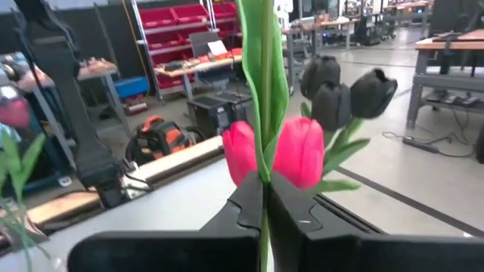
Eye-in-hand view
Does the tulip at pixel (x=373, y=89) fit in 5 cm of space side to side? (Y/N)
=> Y
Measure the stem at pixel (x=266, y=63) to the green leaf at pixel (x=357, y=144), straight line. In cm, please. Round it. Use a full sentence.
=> In the real scene, the stem at pixel (x=266, y=63) and the green leaf at pixel (x=357, y=144) are separated by 19 cm, point to point.
